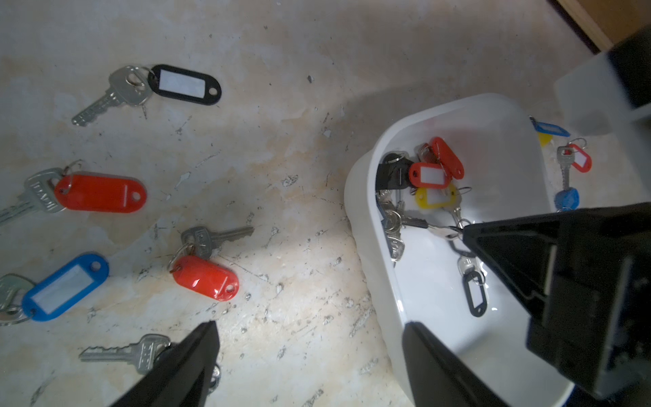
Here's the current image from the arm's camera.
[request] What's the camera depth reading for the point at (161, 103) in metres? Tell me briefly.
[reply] 0.17m.
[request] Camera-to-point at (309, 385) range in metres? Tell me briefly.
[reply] Around 0.19m.
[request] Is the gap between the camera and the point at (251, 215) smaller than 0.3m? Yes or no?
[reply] yes
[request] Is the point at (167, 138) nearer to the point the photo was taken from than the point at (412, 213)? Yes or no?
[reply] yes
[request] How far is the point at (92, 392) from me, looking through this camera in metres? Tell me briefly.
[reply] About 0.15m from the camera.
